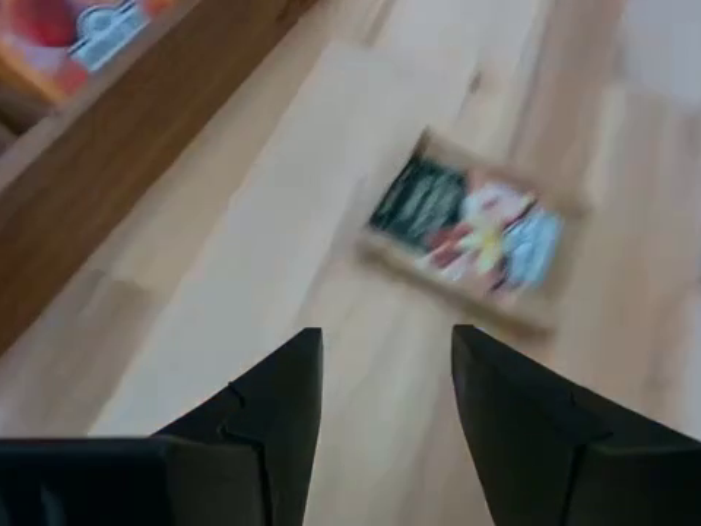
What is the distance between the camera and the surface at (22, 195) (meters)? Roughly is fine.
about 0.13 m
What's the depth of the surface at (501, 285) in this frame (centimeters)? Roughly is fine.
about 17 cm
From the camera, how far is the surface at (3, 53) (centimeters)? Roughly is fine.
about 15 cm
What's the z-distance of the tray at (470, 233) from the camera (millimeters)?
about 184 mm
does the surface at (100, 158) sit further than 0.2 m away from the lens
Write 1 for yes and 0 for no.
0
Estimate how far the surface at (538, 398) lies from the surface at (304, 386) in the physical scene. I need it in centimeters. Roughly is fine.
about 4 cm
